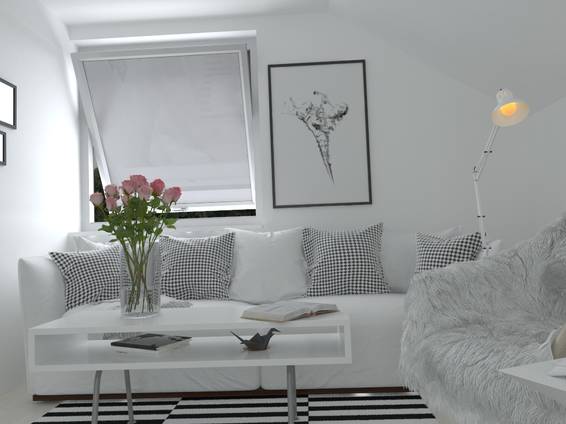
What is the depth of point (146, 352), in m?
2.018
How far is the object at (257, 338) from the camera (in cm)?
199.8
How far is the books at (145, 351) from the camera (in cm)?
202.9
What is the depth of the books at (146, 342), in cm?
203.4
